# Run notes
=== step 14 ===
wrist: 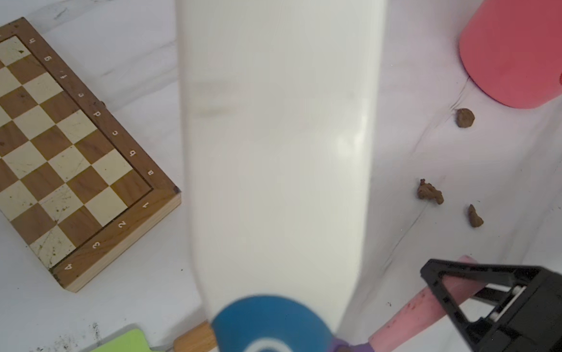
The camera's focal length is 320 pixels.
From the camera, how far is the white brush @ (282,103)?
5.0 centimeters
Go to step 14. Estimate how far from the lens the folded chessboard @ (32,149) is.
27.8 centimeters
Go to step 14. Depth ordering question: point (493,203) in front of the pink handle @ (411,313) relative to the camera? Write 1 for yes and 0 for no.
0
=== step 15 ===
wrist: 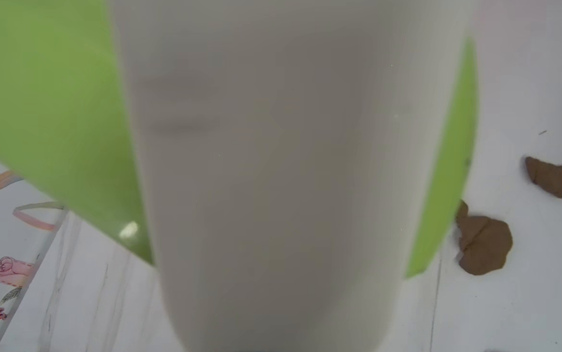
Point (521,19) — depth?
22.3 centimeters
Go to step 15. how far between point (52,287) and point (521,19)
55.2 centimeters
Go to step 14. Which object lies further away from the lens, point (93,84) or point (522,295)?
point (93,84)
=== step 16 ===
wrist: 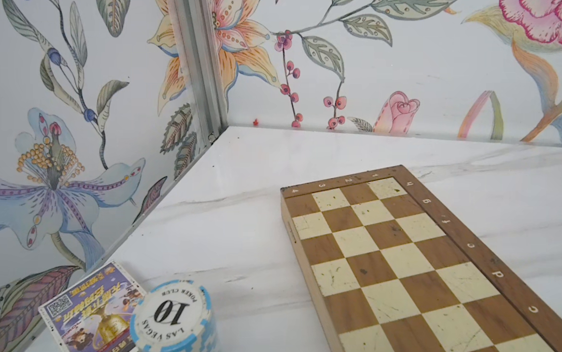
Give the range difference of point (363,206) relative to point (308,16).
-17.4 centimeters
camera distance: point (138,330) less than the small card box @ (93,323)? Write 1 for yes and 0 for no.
1
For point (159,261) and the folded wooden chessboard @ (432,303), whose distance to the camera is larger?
point (159,261)
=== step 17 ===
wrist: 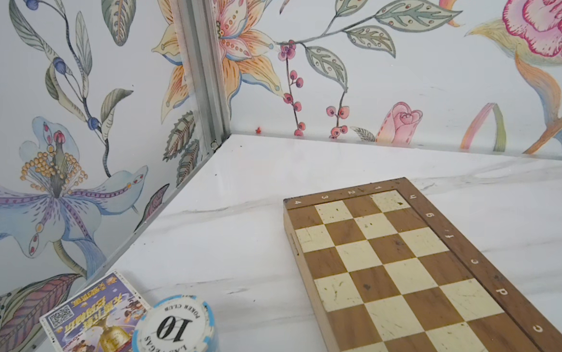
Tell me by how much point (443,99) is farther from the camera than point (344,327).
25.0 centimeters
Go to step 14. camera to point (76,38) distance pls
37.1 centimeters
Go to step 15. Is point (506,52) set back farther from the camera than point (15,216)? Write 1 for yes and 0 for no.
0
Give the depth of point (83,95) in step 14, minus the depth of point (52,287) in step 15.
-10.0 centimeters
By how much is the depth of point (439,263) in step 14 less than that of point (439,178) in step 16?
10.3 centimeters
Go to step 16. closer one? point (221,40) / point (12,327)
point (12,327)
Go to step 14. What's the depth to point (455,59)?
50.9 centimeters
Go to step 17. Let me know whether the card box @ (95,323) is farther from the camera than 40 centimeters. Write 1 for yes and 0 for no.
0
